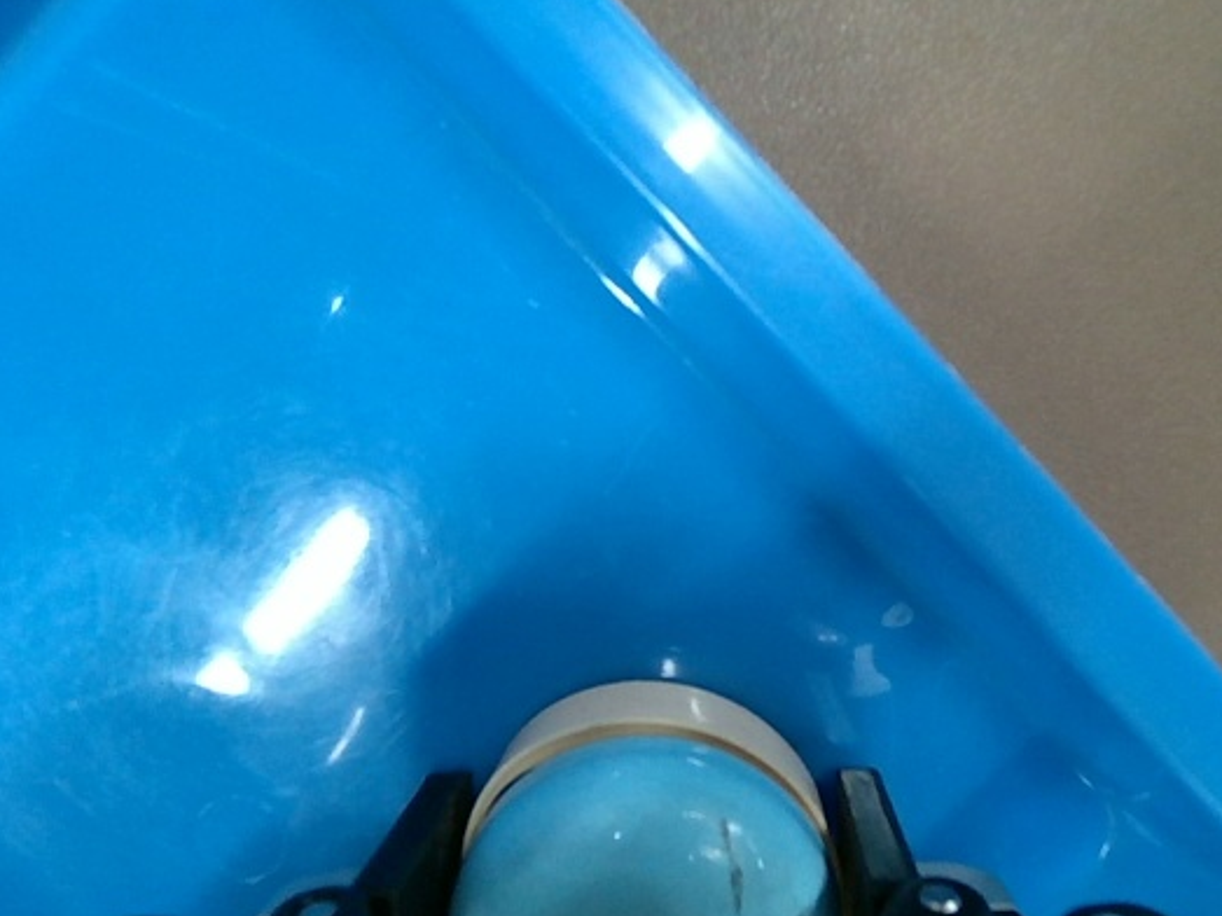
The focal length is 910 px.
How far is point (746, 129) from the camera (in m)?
0.14
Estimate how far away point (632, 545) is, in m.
0.15
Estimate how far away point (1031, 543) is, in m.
0.12
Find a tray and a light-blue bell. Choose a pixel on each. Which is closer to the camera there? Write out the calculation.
Tray: at (309, 265), depth ≈ 14.1 cm
Light-blue bell: at (648, 882), depth ≈ 11.8 cm
Comparison: 11.8 < 14.1
Answer: light-blue bell
